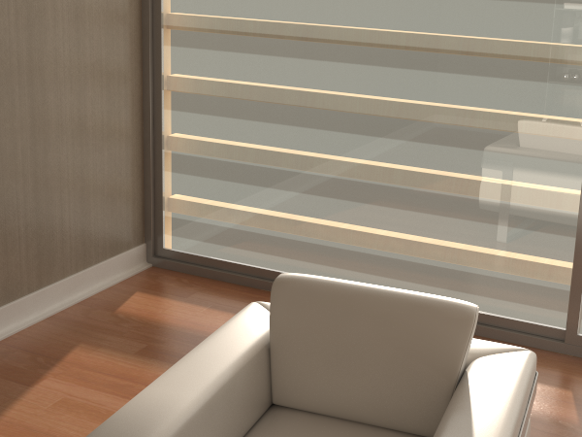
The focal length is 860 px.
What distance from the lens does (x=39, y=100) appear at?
376cm

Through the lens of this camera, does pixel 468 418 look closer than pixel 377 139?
Yes

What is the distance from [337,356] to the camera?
7.70 feet

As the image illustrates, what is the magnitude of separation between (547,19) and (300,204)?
1.45 meters

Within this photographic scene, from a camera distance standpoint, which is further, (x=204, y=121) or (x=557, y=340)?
(x=204, y=121)

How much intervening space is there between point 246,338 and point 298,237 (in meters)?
1.78

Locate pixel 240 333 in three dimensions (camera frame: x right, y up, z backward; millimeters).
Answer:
(-141, -321, -2454)

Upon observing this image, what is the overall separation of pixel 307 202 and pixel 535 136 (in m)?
1.14

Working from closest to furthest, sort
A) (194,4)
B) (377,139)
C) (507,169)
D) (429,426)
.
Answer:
(429,426) → (507,169) → (377,139) → (194,4)

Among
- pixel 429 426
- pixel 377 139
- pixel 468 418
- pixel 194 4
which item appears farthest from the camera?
pixel 194 4

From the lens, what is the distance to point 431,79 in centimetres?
367

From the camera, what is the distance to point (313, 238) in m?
4.15

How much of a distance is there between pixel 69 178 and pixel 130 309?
0.66 meters

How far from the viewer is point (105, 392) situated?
332 cm

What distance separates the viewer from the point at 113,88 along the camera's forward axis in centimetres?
417

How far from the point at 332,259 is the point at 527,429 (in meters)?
1.85

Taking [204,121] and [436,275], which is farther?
[204,121]

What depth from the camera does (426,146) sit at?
3758mm

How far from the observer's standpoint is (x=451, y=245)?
382cm

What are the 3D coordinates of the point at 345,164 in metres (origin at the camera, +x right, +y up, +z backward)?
(0.25, 0.25, -3.97)

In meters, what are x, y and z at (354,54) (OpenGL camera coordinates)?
(0.28, 0.73, -3.81)

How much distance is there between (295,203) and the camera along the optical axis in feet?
13.6

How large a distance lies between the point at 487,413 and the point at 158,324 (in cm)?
214
